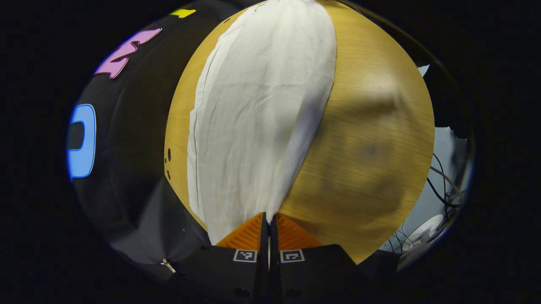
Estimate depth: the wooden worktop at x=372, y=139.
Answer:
8.5 centimeters
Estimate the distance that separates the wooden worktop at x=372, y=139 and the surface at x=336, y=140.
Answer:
3.2 centimeters
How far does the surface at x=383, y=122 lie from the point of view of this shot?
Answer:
7.7 centimeters
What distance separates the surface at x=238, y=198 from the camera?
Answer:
17.3 centimeters
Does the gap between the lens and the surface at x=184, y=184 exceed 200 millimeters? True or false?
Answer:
True
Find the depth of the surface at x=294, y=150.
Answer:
12.1 centimeters
